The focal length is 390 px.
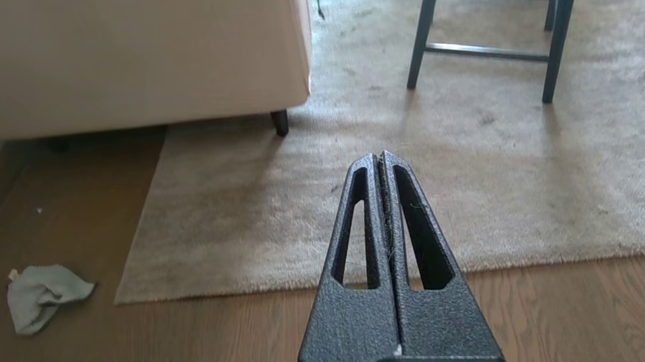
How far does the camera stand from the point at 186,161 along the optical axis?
1.07m

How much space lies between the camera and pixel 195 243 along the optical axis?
90.6cm

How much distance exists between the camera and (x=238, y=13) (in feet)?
2.48

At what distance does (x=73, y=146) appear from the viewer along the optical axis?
1180 mm

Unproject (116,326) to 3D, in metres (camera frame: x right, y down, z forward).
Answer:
(-0.418, 0.297, 0.819)

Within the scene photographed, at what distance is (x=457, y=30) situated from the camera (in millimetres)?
1300

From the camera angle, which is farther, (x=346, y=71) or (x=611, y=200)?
(x=346, y=71)

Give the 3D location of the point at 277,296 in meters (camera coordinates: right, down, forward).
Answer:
(-0.091, 0.237, 0.810)

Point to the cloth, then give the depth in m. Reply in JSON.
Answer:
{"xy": [41, 295], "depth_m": 0.831}

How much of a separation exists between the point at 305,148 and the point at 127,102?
1.401ft

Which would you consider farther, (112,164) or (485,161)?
(112,164)

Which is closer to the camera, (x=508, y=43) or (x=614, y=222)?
(x=614, y=222)

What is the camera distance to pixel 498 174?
90.9 centimetres

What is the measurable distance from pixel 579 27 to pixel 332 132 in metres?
0.90

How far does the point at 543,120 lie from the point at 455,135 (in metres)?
0.24

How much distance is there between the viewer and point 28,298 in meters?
0.83

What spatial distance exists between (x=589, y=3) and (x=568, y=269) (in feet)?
3.50

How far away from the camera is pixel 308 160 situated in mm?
1018
